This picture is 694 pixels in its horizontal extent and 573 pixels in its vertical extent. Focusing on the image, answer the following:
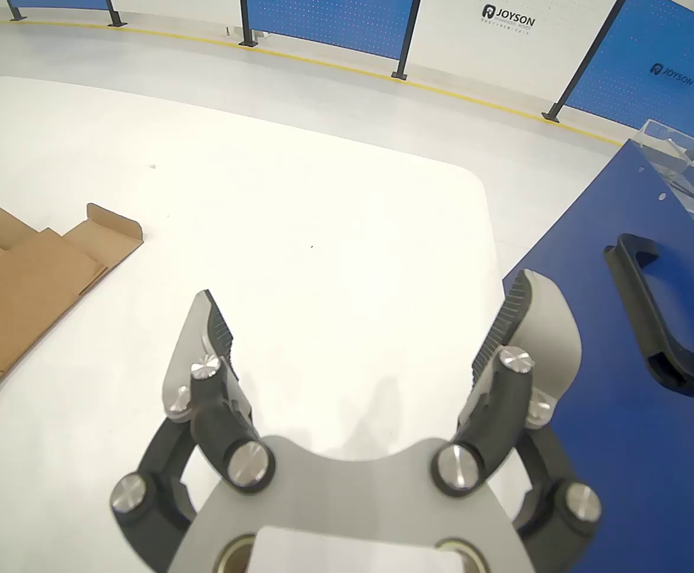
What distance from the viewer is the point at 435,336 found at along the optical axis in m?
0.282

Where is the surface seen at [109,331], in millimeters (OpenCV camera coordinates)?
(-204, 39, 235)

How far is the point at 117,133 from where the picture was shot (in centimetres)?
39.0

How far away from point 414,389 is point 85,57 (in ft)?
12.604

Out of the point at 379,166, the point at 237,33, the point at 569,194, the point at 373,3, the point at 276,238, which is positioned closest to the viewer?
the point at 276,238

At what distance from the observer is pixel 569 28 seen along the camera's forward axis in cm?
210.2

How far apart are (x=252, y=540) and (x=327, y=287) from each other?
25.1cm

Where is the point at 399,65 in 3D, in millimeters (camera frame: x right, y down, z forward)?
(529, -2190, 2669)

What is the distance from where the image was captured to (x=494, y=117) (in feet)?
8.201

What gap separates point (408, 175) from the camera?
0.433m

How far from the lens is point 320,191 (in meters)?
0.381

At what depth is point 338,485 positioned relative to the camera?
2.17 inches

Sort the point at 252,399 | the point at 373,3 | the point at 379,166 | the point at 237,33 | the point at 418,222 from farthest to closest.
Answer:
the point at 237,33, the point at 373,3, the point at 379,166, the point at 418,222, the point at 252,399

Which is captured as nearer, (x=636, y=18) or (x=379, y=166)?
(x=379, y=166)

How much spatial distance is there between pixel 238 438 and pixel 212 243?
0.913 feet

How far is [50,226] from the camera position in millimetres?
283

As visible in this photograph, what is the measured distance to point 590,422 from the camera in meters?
0.216

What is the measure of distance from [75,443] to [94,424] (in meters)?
0.016

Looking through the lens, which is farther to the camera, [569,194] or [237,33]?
[237,33]

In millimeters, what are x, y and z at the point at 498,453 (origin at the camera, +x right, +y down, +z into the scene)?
(34, 37, 64)

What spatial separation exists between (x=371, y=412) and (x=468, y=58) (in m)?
3.332

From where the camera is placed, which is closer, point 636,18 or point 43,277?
point 43,277

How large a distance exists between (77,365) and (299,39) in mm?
3590
